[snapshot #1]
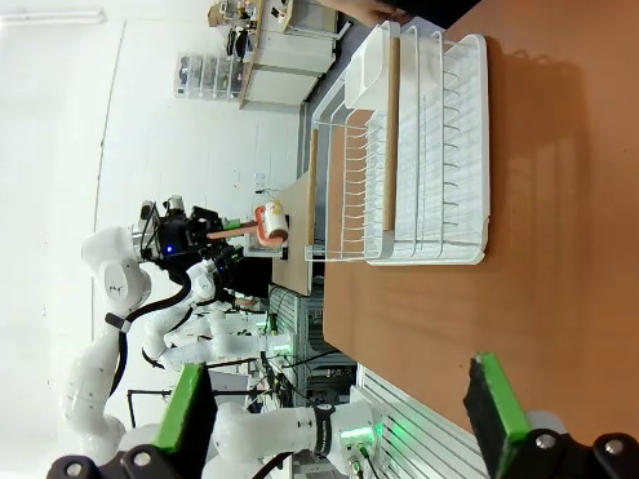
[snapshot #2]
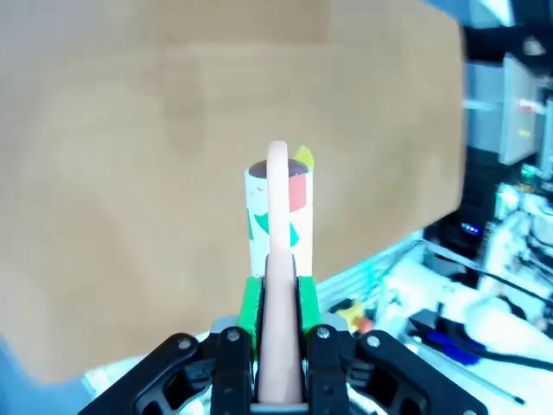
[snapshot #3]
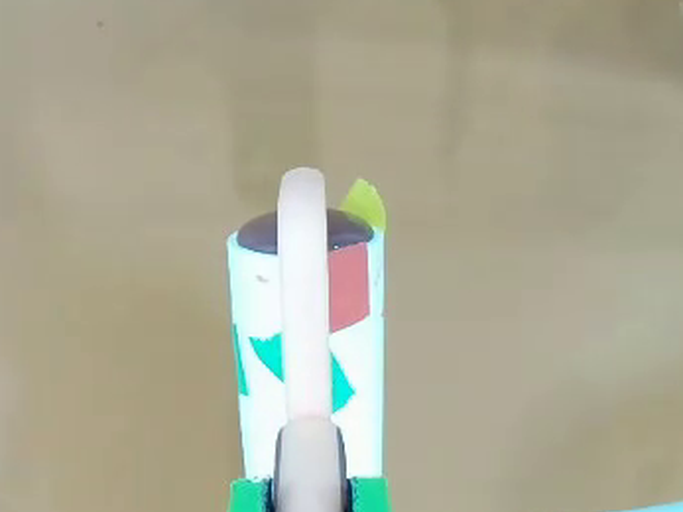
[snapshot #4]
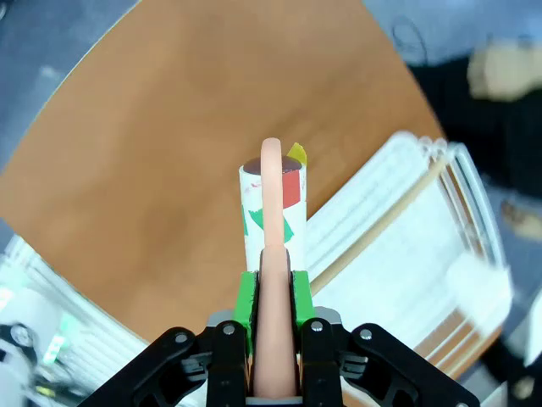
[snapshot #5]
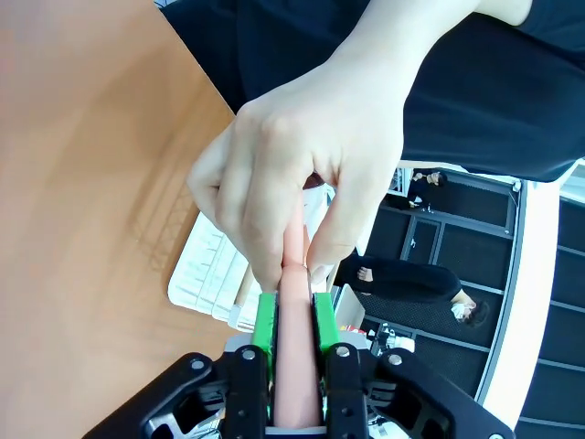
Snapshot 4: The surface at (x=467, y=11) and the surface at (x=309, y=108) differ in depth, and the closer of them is the surface at (x=309, y=108).
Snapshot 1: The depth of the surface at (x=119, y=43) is 3.59 m.
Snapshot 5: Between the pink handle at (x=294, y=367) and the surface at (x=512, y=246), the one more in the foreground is the pink handle at (x=294, y=367).
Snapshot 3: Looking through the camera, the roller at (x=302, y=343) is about 0.15 m away.
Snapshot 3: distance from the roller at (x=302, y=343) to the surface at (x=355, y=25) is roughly 0.29 m
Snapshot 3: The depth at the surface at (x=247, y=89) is 0.40 m.
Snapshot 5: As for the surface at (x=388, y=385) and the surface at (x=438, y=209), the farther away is the surface at (x=438, y=209).
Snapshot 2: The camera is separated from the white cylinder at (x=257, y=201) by 0.17 m.
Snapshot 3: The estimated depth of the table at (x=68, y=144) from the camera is 0.38 m.
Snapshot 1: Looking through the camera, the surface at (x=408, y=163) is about 0.74 m away.
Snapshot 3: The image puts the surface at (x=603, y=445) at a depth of 0.50 m.
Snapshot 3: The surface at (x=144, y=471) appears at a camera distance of 0.43 m.
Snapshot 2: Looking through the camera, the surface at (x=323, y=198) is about 0.54 m away.
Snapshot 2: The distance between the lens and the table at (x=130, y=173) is 0.35 m.
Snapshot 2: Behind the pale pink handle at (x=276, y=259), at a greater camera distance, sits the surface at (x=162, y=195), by 0.23 m.
